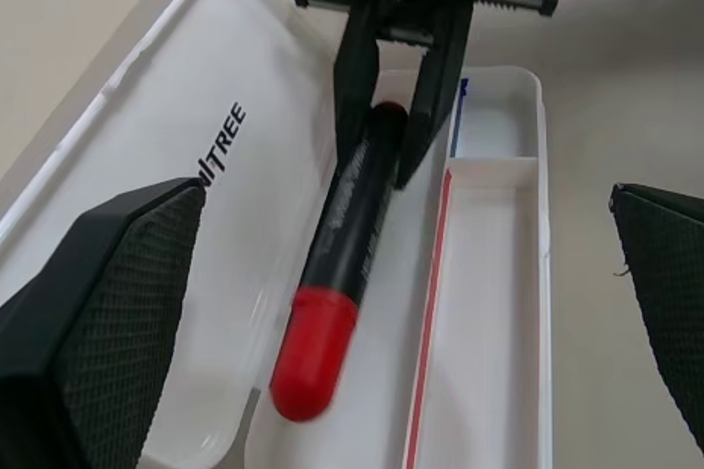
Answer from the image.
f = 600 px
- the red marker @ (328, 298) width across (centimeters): 1.9
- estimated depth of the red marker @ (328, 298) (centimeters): 17.2
